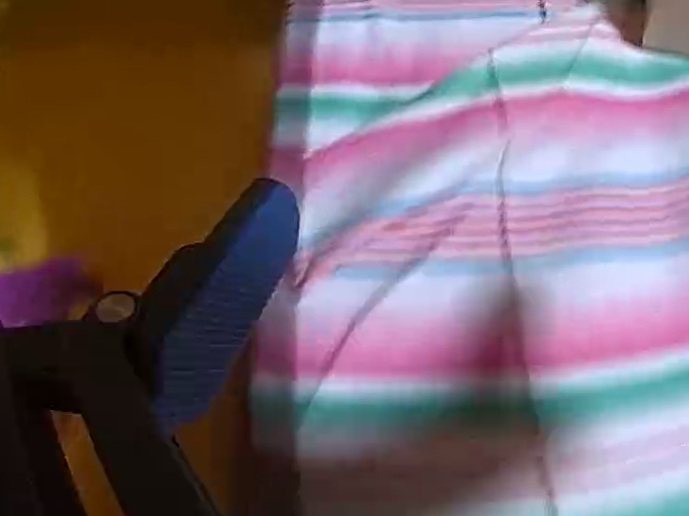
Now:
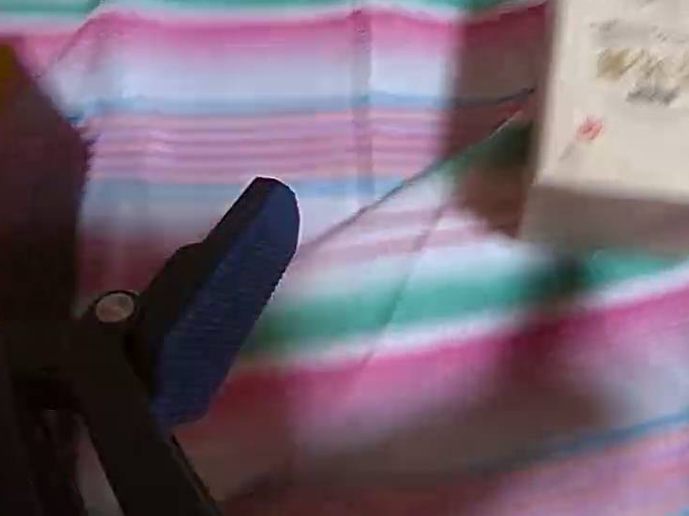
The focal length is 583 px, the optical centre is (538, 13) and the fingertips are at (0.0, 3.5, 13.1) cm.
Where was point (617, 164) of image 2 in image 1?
out of view
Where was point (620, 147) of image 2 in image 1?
out of view
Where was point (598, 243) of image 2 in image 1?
out of view
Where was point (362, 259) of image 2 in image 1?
[547, 41]
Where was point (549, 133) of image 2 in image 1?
out of view
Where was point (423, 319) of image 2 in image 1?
[588, 76]
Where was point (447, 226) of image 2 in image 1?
[601, 28]
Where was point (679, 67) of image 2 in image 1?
out of view
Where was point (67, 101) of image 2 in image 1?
out of view
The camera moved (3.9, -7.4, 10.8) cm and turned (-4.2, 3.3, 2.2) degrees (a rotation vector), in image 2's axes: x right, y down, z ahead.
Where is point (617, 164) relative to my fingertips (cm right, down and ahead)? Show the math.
In image 1: out of view, so can't triangulate
Depth ≈ 13.0 cm
Right of the camera = (x - centre x) * depth / focal length = (617 - 538) * 13.0 / 583 = 1.8 cm
Down from the camera = (y - centre y) * depth / focal length = (164 - 13) * 13.0 / 583 = 3.4 cm
Offset = (right, down, depth) - fingertips = (1.8, 3.4, 13.0) - (0.0, 3.5, 13.1) = (1.8, -0.1, -0.1) cm
If I closed now, would that point be between the fingertips? yes
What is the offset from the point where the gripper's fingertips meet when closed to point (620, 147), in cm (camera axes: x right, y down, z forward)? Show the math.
In image 1: out of view, so can't triangulate
Depth ≈ 13.2 cm
Right of the camera = (x - centre x) * depth / focal length = (620 - 538) * 13.2 / 583 = 1.9 cm
Down from the camera = (y - centre y) * depth / focal length = (147 - 13) * 13.2 / 583 = 3.0 cm
Offset = (right, down, depth) - fingertips = (1.9, 3.0, 13.2) - (0.0, 3.5, 13.1) = (1.9, -0.5, 0.1) cm
If I closed now, would that point be between the fingertips? yes
